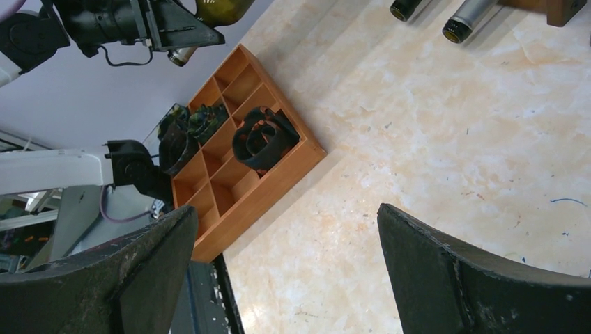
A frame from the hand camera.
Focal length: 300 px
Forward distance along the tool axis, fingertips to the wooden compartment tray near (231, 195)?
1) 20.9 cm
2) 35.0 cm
1)
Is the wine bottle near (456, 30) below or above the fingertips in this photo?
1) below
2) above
2)
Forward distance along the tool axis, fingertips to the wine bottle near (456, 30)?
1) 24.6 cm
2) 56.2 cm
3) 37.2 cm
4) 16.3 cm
1)
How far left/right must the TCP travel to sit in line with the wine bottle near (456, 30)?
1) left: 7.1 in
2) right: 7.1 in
2)
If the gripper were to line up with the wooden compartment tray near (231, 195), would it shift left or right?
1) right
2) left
2)
